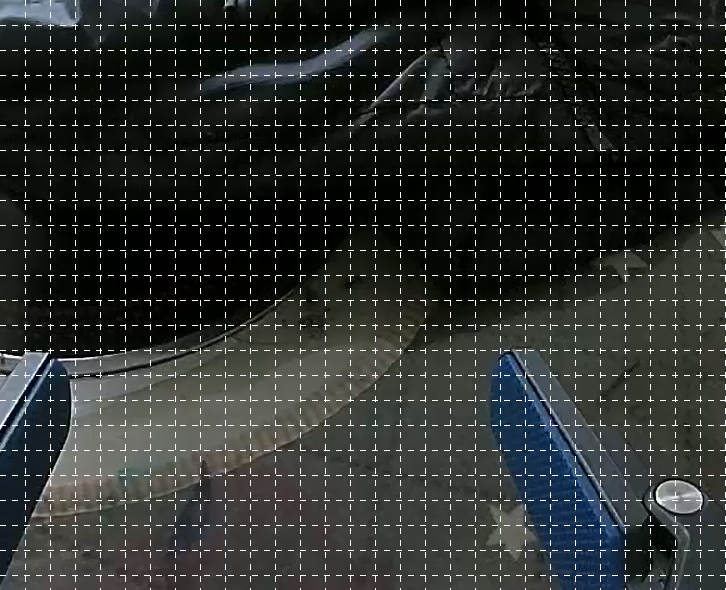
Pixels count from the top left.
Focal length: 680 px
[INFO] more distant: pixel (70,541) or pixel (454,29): pixel (454,29)
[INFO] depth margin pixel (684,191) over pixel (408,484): 2.2 inches
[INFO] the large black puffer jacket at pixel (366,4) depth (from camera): 6.6 inches
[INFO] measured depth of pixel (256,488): 6.2 inches
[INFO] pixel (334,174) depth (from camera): 6.7 inches
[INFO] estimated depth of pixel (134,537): 5.8 inches
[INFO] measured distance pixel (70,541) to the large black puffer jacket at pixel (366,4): 6.2 inches
